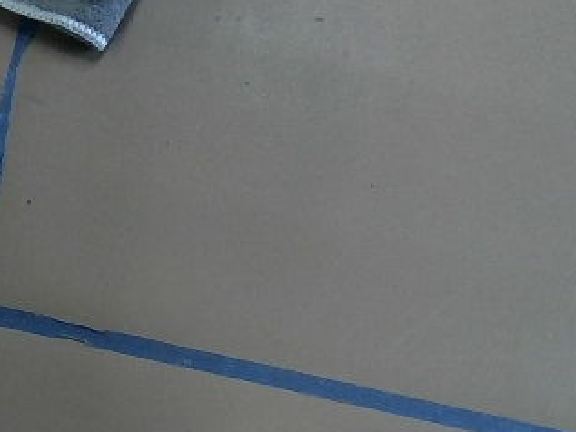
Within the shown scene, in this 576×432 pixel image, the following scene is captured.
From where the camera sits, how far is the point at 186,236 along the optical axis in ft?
1.353

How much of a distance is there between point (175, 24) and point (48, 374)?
0.185 meters

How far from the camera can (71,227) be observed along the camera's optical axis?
0.406 meters

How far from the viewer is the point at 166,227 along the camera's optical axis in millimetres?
412

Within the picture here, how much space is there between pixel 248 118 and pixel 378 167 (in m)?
0.070

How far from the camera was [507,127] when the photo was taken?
1.445ft

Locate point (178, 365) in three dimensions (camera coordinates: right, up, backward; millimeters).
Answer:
(-53, -73, -404)

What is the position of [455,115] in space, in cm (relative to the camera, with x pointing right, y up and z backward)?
(8.3, 5.0, -43.8)

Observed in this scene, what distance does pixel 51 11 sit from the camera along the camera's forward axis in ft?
1.329

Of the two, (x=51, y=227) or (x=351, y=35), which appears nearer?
(x=51, y=227)

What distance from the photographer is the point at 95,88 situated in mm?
416

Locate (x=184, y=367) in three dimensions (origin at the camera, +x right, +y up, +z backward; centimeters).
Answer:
(-5.0, -7.4, -40.4)

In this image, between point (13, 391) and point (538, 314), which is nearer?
point (13, 391)

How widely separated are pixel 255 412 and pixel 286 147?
0.434 feet

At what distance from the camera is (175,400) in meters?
0.402

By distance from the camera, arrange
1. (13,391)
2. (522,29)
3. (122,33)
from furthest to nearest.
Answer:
1. (522,29)
2. (122,33)
3. (13,391)

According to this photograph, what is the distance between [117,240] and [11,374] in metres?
0.083

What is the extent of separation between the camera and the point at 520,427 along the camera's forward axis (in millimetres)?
422

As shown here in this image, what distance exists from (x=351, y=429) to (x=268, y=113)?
162 millimetres

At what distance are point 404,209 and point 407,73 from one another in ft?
0.226

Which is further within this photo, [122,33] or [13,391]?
[122,33]

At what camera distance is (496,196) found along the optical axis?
0.435 meters

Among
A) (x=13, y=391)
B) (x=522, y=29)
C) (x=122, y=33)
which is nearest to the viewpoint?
(x=13, y=391)
